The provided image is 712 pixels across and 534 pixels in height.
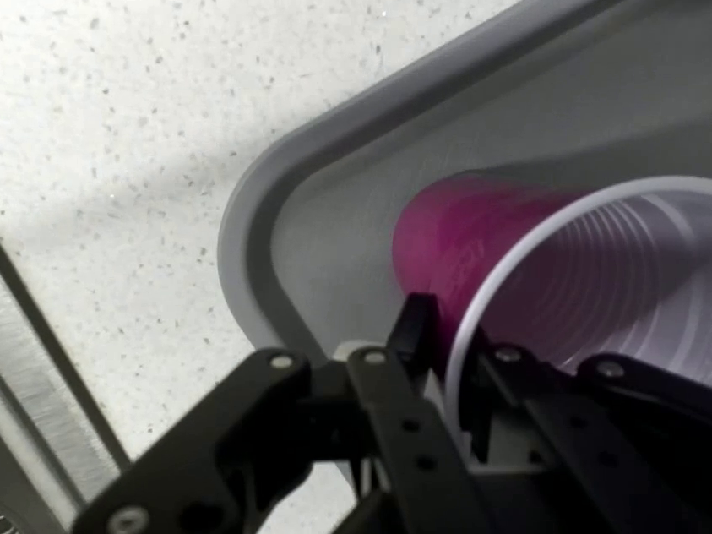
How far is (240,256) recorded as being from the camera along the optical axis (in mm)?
243

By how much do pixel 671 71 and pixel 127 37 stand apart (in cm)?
20.3

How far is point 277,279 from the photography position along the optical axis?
0.251 meters

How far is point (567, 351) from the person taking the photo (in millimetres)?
222

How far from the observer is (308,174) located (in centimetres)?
23.8

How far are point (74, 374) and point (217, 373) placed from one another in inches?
2.46

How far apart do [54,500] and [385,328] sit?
0.223m

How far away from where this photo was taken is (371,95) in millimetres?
232

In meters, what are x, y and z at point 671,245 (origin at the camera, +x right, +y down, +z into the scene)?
(0.089, -0.006, 0.183)

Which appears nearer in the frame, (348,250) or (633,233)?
(633,233)

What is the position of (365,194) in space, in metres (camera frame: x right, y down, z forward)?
(0.003, -0.029, 0.245)

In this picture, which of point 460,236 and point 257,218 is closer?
point 460,236

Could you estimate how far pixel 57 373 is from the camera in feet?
0.852

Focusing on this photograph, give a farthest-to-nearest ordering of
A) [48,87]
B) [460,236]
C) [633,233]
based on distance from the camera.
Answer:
[48,87], [633,233], [460,236]

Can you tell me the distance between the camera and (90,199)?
0.778 feet

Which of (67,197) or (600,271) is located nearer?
(600,271)

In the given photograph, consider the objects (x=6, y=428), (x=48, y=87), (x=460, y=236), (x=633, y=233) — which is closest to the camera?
(x=460, y=236)

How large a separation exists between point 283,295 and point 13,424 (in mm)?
137

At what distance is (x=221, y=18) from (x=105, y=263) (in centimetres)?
10.6

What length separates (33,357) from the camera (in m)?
0.256

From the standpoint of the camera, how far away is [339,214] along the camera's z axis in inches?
9.71

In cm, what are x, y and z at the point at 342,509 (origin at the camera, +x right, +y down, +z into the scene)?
(-0.7, 11.9, 30.3)

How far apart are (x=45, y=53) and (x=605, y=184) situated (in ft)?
0.723
